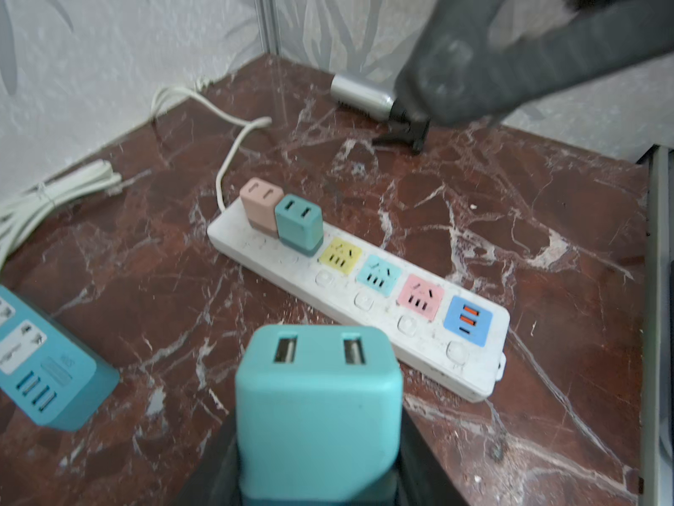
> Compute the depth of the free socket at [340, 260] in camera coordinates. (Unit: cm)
Approx. 28.4cm
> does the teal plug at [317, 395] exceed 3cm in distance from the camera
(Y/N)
Y
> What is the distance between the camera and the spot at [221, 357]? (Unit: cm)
Approx. 25.8cm
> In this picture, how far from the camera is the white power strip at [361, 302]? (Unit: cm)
Approx. 25.6cm
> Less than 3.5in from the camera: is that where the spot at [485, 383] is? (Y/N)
N
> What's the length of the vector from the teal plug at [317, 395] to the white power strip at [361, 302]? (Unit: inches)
Approx. 7.6in
